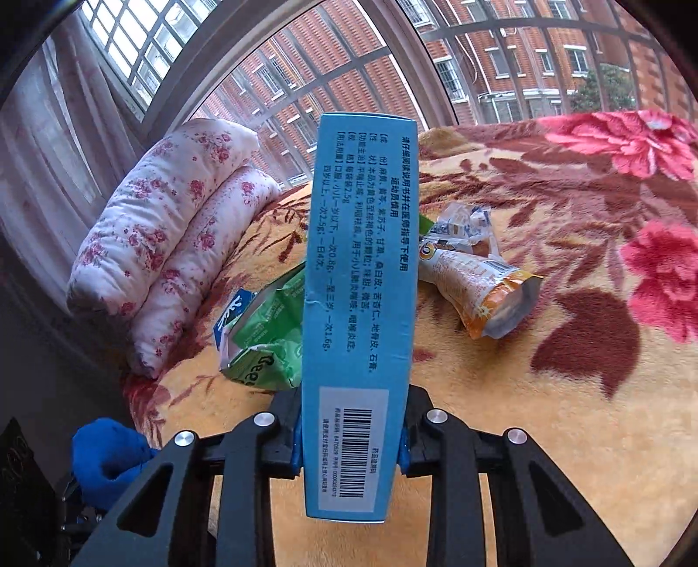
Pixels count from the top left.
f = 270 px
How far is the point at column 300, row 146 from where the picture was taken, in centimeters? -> Roughly 69.8 centimeters from the viewpoint.
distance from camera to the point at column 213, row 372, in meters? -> Roughly 0.320 meters from the viewpoint.
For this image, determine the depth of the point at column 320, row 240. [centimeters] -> It's about 7.0 centimeters away.
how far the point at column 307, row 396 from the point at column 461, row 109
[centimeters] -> Approximately 57.1 centimeters.
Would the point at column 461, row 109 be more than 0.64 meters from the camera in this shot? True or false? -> False.
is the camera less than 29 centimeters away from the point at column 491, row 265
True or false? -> True.
